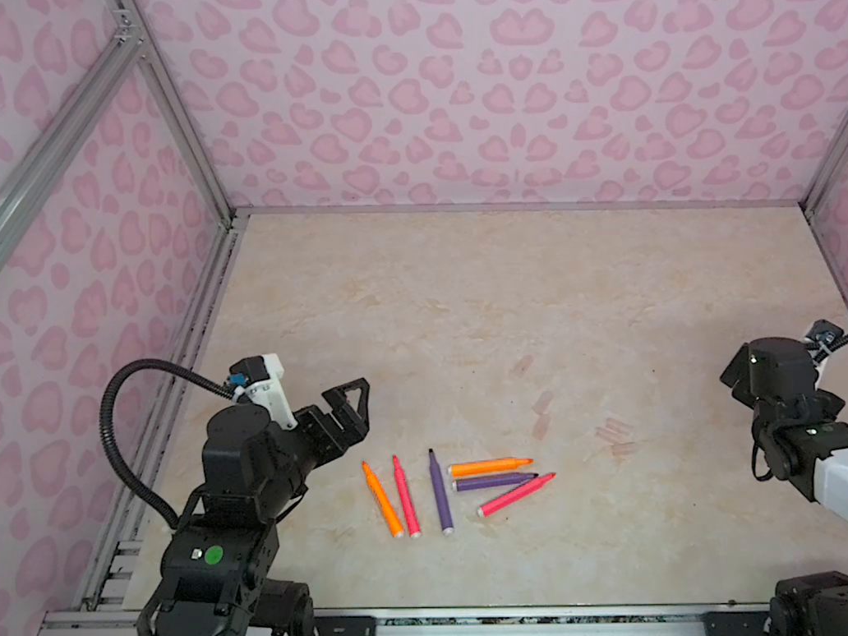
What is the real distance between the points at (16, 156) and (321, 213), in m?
0.554
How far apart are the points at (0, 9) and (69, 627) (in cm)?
76.1
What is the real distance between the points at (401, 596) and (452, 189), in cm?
72.6
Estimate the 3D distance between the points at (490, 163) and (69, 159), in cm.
67.6
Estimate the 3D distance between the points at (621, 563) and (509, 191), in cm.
70.1
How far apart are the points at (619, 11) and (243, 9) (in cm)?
58.3
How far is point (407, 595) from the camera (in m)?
0.799
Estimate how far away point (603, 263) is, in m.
1.150
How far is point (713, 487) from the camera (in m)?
0.880
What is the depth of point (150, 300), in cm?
103.5
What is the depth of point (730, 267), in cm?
113.8
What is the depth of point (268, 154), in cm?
116.2
